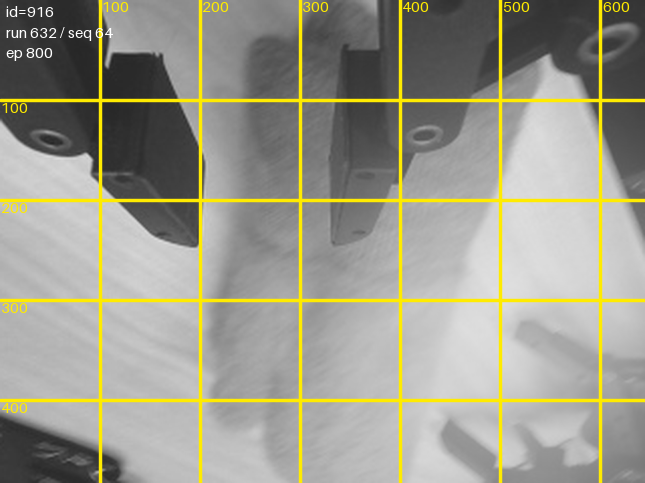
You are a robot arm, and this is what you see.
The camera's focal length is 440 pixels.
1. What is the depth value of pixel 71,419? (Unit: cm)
25.2 centimetres.
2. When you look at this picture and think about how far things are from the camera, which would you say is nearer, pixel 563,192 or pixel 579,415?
Pixel 563,192.
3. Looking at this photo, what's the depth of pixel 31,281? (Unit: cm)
19.8 centimetres.
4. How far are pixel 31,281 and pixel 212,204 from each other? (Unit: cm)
9.4 centimetres.
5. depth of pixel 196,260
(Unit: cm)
20.7 centimetres.
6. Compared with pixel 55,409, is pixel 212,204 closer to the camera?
Yes.
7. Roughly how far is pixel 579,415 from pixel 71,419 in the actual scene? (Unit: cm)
35.5 centimetres.
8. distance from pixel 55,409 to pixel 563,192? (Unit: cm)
30.1 centimetres.
